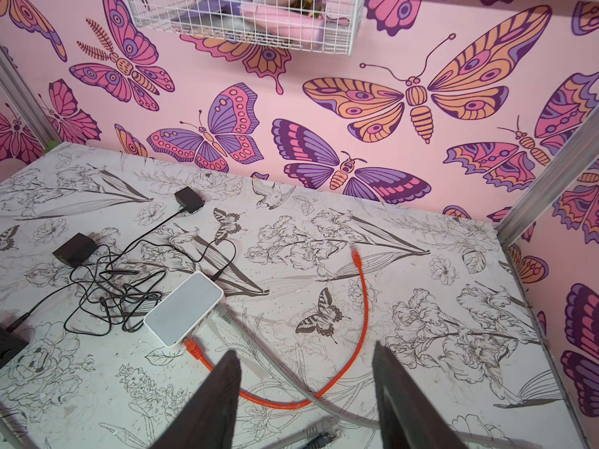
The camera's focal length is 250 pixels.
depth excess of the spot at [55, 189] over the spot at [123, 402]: 239 millimeters
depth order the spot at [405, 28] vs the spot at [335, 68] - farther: The spot at [335, 68]
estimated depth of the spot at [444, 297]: 455 millimeters
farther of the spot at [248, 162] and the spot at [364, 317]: The spot at [248, 162]
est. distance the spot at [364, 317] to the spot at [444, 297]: 158 millimeters
